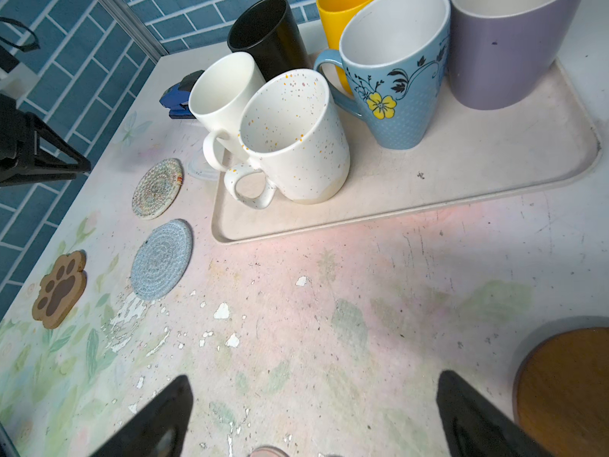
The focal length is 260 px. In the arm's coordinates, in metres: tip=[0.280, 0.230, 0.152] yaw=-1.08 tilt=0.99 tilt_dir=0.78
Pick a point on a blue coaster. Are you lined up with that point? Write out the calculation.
Blue coaster: at (164, 253)
Where the gripper would land if lowered vertically: (375, 380)
Offset right in the picture ≈ -0.272 m
Offset up in the picture ≈ 0.148 m
Picture right, in the arm's axes = (cos(yaw), sin(yaw)) = (cos(-1.08), sin(-1.08)) = (0.471, -0.882)
Picture up, in the arm's axes = (-sin(yaw), cos(yaw)) = (0.882, 0.471)
Move = offset right × picture right + offset up × picture up = -0.272 × (0.471, -0.882) + 0.148 × (0.882, 0.471) = (0.002, 0.310) m
Goal = tip + move = (0.280, 0.230) + (0.002, 0.310) = (0.282, 0.540) m
Length of the move = √(0.002² + 0.310²) = 0.310 m
Lined up (within 0.02 m)? 0.310 ≥ 0.02, so no
